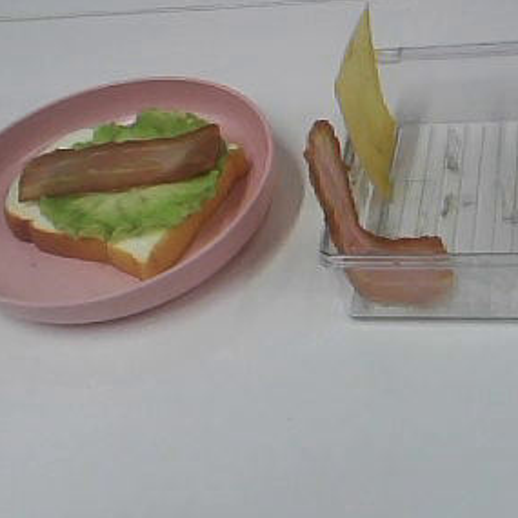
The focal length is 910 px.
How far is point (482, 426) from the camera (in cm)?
42.8
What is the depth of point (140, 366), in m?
0.48
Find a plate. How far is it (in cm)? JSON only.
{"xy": [37, 286], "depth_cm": 52.7}
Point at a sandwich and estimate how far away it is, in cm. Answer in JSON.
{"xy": [122, 195], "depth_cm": 53.4}
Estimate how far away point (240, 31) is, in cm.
69.7
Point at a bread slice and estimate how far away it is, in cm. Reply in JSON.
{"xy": [149, 253], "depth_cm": 50.6}
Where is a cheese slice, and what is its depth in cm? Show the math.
Pixel: (371, 129)
Opposite edges: (349, 40), (386, 197)
Apparent size = √((386 − 349)² + (197 − 40)²) = 161 px
True size ≈ 9.0 cm
Depth = focal length × true size / apparent size = 910 × 9.0 / 161 = 50.9 cm
